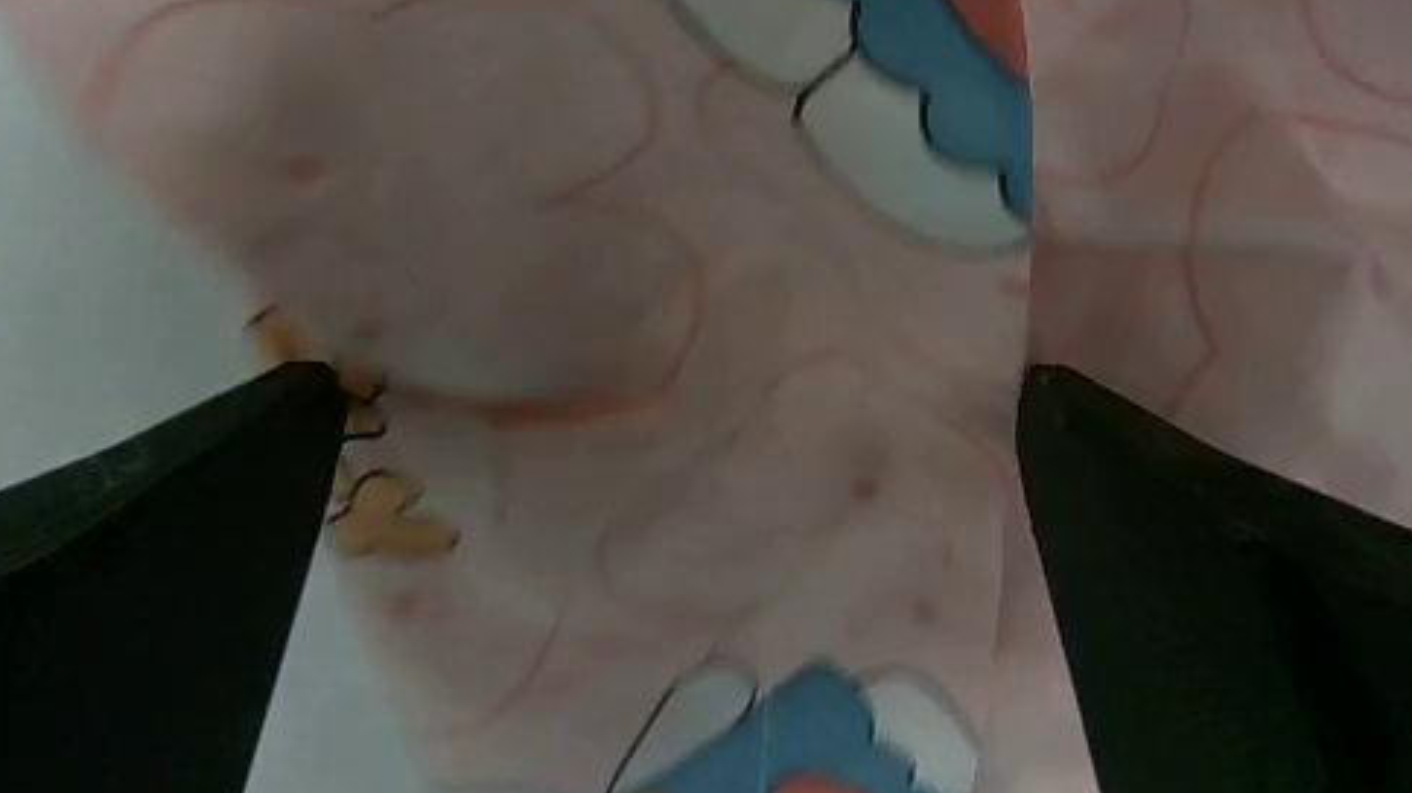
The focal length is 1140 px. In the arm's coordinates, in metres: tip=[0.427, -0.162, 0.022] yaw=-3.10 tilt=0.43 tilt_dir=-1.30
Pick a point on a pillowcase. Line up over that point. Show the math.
Pillowcase: pixel (739, 217)
Where the gripper would land: (671, 385)
Offset right in the image: about 0.008 m
Offset up in the image: about 0.023 m
Image right, in the arm's axes = (cos(yaw), sin(yaw)) = (cos(-3.10), sin(-3.10)) = (-0.999, -0.042)
Image up, in the arm's axes = (-sin(yaw), cos(yaw)) = (0.042, -0.999)
Move = offset right * image right + offset up * image up = 0.008 * (-0.999, -0.042) + 0.023 * (0.042, -0.999) = (-0.007, -0.023) m
New position = tip + move = (0.427, -0.162) + (-0.007, -0.023) = (0.420, -0.185) m
Length of the move = sqrt((-0.007)^2 + (-0.023)^2) = 0.024 m
Lined up to begin with (within 0.02 m)? 0.024 >= 0.02, so no
